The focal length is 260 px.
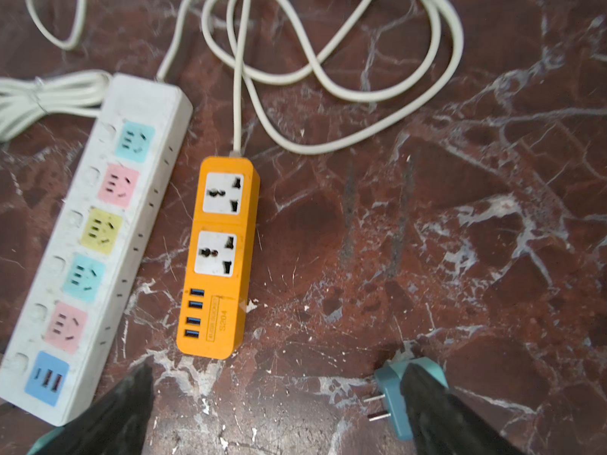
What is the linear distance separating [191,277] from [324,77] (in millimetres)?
215

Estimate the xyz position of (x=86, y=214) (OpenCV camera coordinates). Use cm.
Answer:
(-20.4, -1.2, 21.9)

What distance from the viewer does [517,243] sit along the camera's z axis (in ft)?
0.789

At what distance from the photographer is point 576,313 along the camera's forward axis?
0.232 m

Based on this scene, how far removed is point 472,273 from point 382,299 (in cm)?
7.8

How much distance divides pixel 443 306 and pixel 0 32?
23.21 inches

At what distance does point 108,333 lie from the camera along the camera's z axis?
21.8 centimetres

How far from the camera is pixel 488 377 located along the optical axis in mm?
225

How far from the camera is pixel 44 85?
243 millimetres

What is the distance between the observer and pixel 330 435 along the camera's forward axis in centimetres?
21.7

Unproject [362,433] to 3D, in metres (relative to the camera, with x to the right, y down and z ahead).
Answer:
(0.047, 0.158, 0.217)

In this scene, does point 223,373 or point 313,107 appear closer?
point 223,373

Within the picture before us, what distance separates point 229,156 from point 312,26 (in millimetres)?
157

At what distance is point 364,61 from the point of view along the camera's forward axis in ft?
0.880

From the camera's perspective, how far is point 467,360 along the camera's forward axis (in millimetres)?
226

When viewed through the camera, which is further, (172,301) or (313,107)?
(313,107)
